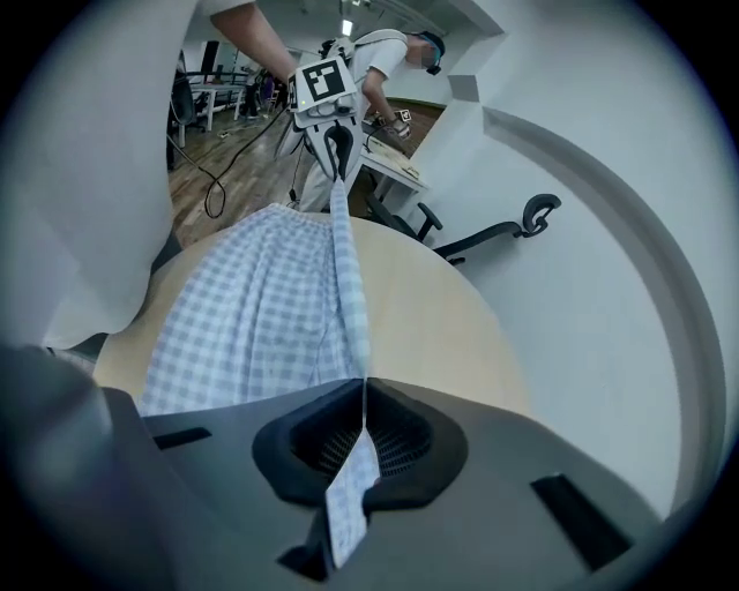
Operator: In this picture, how far from the camera is point (432, 149)?
Options: 113.6 centimetres | 79.5 centimetres
Robot: 113.6 centimetres
Operator: What's the 3D distance the pants seen at (288, 300) to point (475, 291)?
Options: 26.6 centimetres | 58.7 centimetres | 39.5 centimetres
Robot: 58.7 centimetres
Operator: How far is the pants seen at (288, 300) from me, looking through this camera?
Options: 63.7 centimetres | 45.1 centimetres | 22.7 centimetres | 32.0 centimetres
Robot: 22.7 centimetres
Operator: I want the depth gap: how far behind point (408, 401) is point (475, 291)?
Options: 15.0 centimetres | 48.6 centimetres | 8.3 centimetres | 27.0 centimetres
Robot: 48.6 centimetres
Operator: How far from the camera would you say point (253, 179) is?
Options: 307.8 centimetres | 144.2 centimetres
Robot: 144.2 centimetres
Operator: Estimate depth: point (265, 248).
Options: 39.5 centimetres | 25.0 centimetres | 62.3 centimetres
Robot: 25.0 centimetres
Operator: I want to know how far point (365, 281) is from point (265, 248).
Options: 10.9 centimetres | 18.5 centimetres
Robot: 18.5 centimetres
Operator: Point (365, 281) is how far from the camera?
Options: 9.8 centimetres | 33.5 centimetres | 62.2 centimetres | 18.1 centimetres
Robot: 33.5 centimetres
